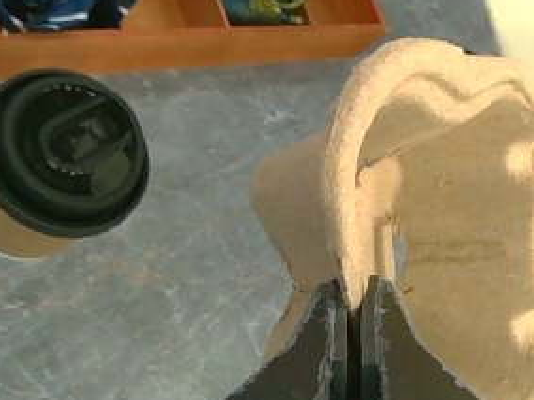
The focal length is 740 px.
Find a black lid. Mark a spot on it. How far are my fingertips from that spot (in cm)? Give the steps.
Where the fingertips would meet: at (357, 297), depth ≈ 14.9 cm
Black lid: at (59, 144), depth ≈ 36.6 cm
Forward = object depth − fingertip depth = 36.6 − 14.9 = 21.7 cm
Right of the fingertips ≈ -15.1 cm
Down from the fingertips ≈ -4.9 cm
Total distance = √(forward² + right² + down²) = √(21.7² + (-15.1)² + (-4.9)²) = 26.9 cm
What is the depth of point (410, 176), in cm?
20.7
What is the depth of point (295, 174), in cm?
15.1
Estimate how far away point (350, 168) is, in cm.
13.2
